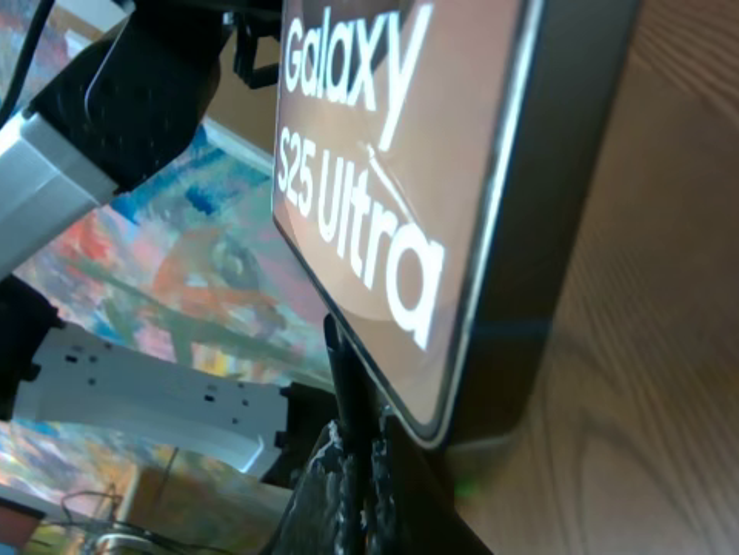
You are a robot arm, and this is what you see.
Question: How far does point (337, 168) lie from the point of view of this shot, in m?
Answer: 0.070 metres or so.

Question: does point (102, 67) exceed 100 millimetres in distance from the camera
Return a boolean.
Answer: True

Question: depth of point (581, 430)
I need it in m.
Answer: I'd estimate 0.387 metres.

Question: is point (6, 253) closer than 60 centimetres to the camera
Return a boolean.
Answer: True

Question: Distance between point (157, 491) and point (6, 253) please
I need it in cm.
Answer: Close to 139.6 centimetres.

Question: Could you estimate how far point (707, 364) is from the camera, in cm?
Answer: 33.6 centimetres, roughly.

